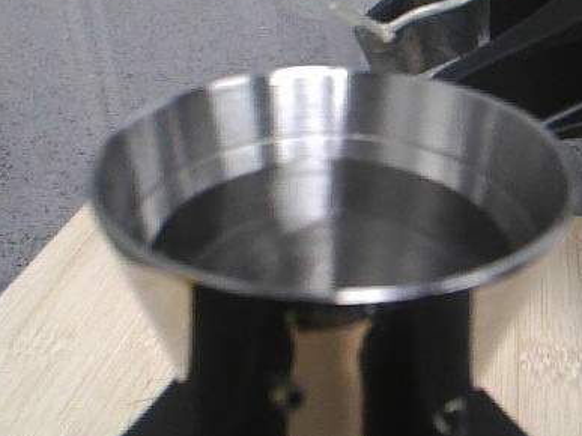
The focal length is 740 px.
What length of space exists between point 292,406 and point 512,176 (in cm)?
3.9

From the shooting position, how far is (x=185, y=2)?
58.2 centimetres

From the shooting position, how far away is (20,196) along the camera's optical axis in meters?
0.358

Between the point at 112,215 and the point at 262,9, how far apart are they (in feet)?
1.692

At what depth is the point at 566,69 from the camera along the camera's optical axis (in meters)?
0.187

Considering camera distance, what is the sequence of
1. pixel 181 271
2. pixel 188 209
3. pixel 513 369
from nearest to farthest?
pixel 181 271, pixel 188 209, pixel 513 369

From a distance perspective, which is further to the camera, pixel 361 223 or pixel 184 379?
pixel 361 223

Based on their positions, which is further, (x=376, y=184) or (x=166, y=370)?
(x=166, y=370)

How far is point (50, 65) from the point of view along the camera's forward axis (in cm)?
48.3

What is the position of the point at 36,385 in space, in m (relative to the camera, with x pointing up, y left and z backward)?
(-0.051, 0.078, -0.237)

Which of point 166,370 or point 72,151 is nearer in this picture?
point 166,370

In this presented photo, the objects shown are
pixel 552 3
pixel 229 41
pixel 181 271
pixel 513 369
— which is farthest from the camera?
pixel 229 41

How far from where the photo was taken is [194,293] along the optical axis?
6.2cm

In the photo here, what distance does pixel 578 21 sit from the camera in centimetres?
17.3

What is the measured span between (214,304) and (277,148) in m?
0.046

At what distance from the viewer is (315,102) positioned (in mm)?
106

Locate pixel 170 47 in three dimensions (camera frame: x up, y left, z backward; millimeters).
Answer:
(117, 83, -506)

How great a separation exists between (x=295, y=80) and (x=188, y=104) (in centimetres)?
1.7

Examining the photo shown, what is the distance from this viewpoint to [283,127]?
0.346ft

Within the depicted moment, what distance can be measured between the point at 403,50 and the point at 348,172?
0.095 metres

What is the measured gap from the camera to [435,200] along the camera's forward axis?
0.098m

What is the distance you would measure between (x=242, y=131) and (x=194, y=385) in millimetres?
40

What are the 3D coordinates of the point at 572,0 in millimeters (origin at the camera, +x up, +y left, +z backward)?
(54, -70, -179)
